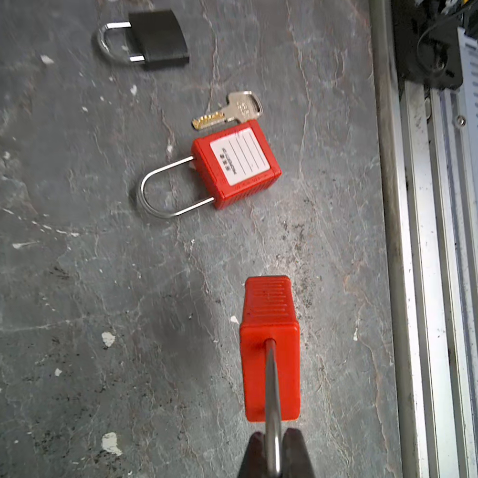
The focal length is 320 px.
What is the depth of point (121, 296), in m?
0.183
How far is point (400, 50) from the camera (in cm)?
28.2
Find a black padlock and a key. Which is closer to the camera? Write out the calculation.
Black padlock: at (161, 48), depth ≈ 20.1 cm
Key: at (244, 108), depth ≈ 22.6 cm
Comparison: 20.1 < 22.6
Answer: black padlock
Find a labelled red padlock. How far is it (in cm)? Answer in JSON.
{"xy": [234, 158], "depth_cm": 19.8}
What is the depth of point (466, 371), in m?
0.266
